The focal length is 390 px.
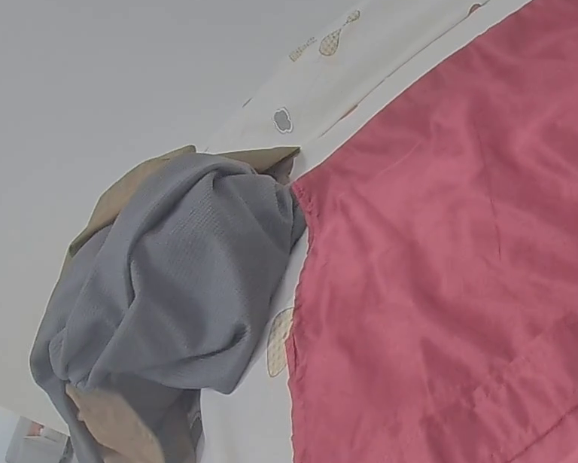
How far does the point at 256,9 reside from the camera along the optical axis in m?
0.92

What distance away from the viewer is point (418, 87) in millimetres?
284

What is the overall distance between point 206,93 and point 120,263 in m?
0.80

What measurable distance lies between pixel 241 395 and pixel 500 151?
0.756ft

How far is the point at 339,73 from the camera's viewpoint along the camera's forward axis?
0.55 meters

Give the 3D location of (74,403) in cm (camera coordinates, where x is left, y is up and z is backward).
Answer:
(19.4, -13.3, -31.7)

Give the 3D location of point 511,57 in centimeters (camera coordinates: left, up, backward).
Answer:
(-13.1, 12.0, -22.1)

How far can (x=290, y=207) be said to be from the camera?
0.36 m

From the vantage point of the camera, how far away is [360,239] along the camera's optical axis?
24.6 centimetres

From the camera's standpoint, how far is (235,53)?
968 millimetres

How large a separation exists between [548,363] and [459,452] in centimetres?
4.0

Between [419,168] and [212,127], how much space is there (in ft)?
2.89

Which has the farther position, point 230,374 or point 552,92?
point 230,374

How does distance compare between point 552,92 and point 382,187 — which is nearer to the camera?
point 552,92

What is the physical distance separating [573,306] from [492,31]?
0.761 ft

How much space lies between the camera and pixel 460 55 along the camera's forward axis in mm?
263

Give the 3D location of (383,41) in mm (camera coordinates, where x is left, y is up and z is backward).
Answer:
(-108, 255, -502)

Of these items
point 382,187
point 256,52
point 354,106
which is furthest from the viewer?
point 256,52

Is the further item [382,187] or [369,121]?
[369,121]

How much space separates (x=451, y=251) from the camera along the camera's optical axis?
169 mm

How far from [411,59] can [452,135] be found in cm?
29.4

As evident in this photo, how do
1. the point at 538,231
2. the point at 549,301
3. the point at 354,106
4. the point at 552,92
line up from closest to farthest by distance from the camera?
the point at 549,301
the point at 538,231
the point at 552,92
the point at 354,106

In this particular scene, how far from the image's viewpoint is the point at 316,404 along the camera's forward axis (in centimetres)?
18.5
